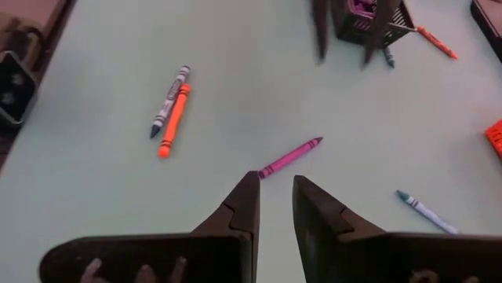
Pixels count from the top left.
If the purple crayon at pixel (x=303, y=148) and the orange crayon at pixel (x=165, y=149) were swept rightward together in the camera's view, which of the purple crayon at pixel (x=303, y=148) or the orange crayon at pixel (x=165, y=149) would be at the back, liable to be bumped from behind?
The orange crayon.

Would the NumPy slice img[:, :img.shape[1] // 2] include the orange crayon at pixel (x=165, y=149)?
Yes.

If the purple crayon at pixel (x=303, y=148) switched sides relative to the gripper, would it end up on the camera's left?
Yes.

